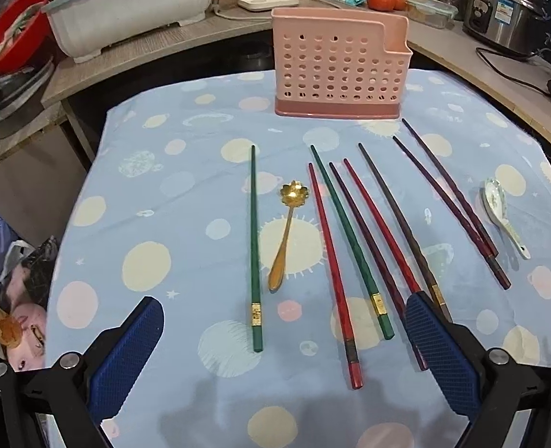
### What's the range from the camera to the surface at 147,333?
about 0.10 meters

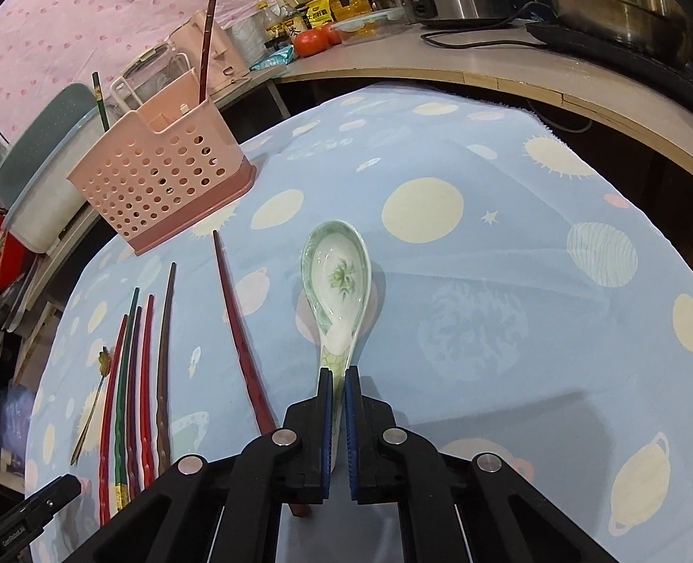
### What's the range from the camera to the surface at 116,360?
about 0.21 meters

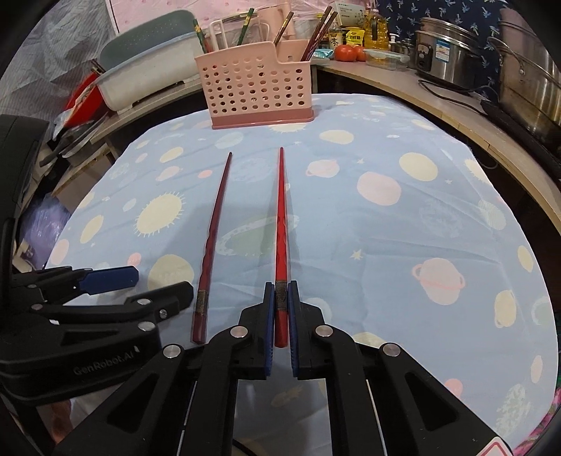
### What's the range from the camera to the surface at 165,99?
about 0.46 meters

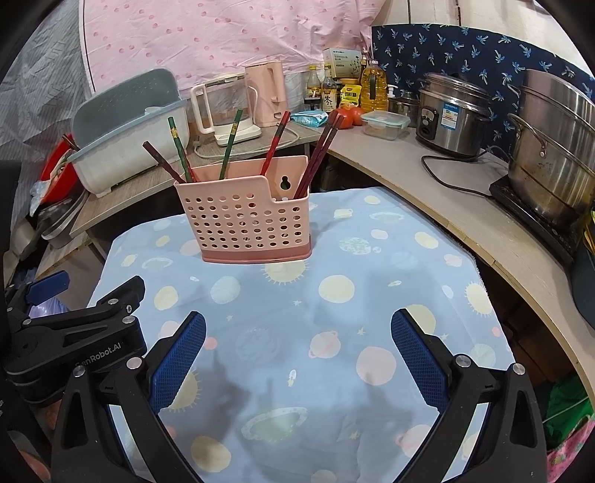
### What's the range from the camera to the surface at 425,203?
about 0.40 meters

